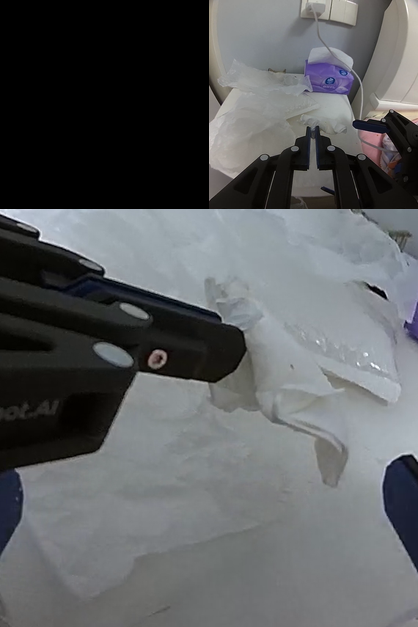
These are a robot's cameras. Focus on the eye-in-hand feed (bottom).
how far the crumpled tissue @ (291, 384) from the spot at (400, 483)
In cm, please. About 4.1 centimeters
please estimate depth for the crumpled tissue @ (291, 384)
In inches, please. About 4.9 inches
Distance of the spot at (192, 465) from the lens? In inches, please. About 7.0 inches
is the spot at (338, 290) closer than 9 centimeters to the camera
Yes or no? No
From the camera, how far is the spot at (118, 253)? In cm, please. About 19.8 centimeters
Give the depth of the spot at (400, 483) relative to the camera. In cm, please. About 10.5 centimeters
